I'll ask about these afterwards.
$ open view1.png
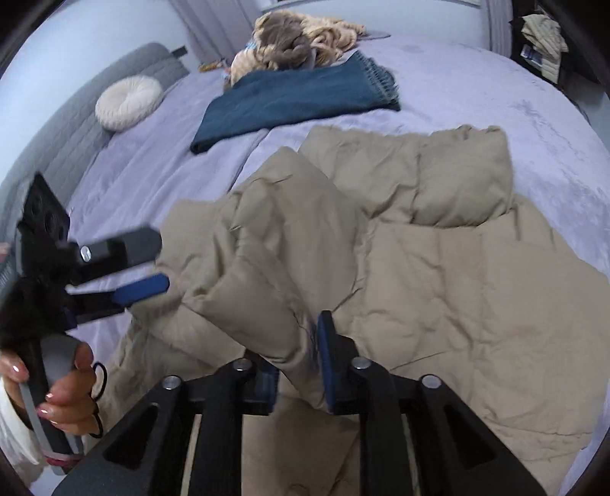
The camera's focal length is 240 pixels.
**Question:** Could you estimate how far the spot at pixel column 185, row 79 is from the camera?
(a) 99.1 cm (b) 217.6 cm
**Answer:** a

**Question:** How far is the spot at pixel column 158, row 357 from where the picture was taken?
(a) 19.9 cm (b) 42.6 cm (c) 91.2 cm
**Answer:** a

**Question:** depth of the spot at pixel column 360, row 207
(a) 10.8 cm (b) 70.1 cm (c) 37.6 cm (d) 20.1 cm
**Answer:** d

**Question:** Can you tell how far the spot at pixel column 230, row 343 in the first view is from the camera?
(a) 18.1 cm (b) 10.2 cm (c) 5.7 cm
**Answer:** a

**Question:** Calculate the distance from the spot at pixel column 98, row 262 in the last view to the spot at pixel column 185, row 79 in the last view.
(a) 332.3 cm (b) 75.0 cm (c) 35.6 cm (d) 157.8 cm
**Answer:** d

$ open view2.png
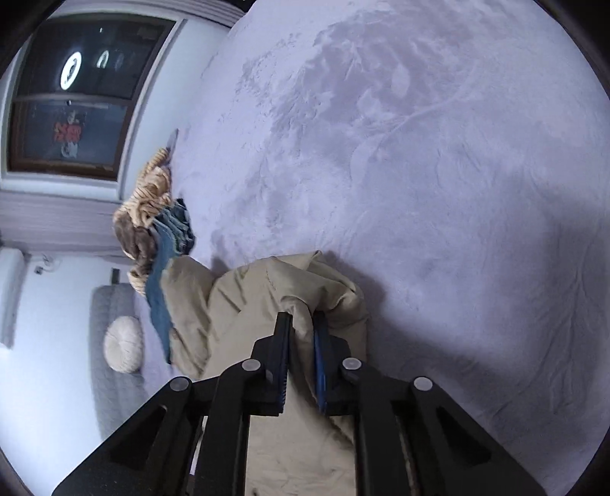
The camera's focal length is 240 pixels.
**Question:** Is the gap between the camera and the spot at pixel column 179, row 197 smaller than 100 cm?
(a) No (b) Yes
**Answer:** b

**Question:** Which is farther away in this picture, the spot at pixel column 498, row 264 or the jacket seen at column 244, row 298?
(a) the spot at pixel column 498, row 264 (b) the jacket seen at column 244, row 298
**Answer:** b

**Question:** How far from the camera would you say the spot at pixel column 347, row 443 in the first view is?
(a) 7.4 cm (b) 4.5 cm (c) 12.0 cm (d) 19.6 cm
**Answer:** c

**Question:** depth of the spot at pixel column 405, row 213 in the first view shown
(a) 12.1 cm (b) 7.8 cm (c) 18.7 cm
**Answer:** c

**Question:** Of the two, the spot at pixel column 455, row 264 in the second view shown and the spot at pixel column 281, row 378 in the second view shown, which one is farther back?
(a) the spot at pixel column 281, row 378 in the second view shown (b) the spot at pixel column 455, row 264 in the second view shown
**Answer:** b

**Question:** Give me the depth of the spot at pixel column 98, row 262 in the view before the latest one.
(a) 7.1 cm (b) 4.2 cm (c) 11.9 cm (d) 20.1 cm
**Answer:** a

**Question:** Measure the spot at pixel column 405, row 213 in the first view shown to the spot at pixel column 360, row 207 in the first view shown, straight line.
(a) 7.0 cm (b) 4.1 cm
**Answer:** b

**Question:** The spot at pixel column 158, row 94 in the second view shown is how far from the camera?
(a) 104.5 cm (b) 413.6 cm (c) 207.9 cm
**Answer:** a

